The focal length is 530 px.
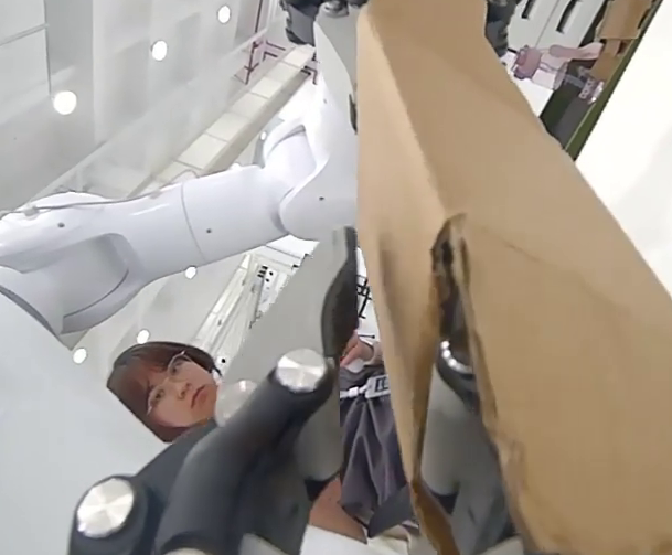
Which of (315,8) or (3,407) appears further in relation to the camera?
(3,407)

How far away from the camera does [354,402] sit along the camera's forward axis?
41.98 inches

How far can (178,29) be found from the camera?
583.2 cm

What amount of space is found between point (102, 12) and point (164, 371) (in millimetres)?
4958

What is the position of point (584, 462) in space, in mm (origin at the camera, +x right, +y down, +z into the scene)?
(34, 26, 71)

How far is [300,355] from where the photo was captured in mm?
89

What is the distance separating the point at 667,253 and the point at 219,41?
23.237ft

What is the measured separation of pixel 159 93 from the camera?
6096 millimetres

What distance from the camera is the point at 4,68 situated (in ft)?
14.480

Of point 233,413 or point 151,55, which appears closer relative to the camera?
point 233,413

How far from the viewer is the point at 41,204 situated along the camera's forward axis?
1.838 ft

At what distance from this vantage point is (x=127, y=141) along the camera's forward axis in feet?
19.403

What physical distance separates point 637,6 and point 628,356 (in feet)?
3.359

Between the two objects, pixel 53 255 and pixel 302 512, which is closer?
pixel 302 512

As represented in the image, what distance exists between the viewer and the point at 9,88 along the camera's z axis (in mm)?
4523

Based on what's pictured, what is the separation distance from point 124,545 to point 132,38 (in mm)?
6126

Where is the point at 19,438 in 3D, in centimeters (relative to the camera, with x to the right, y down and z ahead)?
(-21.3, 10.7, 38.2)
